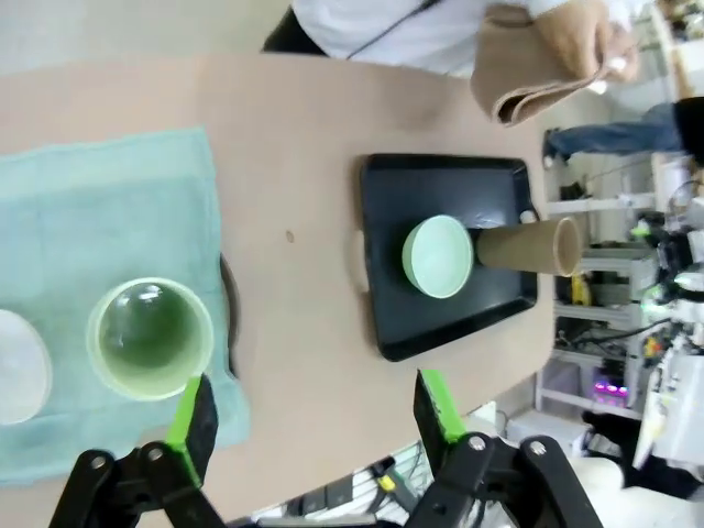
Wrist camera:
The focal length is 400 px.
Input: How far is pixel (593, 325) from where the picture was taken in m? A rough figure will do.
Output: 2.1 m
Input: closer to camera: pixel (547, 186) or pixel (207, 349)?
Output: pixel (207, 349)
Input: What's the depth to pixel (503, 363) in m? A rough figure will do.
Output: 0.7 m
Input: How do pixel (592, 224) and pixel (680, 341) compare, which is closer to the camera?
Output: pixel (680, 341)
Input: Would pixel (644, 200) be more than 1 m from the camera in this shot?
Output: yes
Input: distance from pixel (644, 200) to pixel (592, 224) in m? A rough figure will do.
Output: 1.1 m
